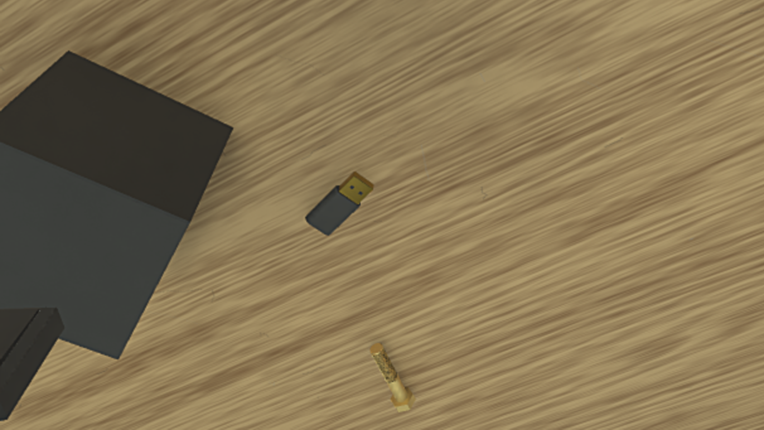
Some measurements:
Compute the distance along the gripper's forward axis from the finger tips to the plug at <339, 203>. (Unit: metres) Around 0.186 metres
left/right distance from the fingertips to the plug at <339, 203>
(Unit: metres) Left: 0.035 metres
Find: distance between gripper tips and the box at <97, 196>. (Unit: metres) Around 0.177 metres
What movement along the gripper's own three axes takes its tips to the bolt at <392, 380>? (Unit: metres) Left: 0.011 metres, down: 0.236 metres and forward: 0.188 metres
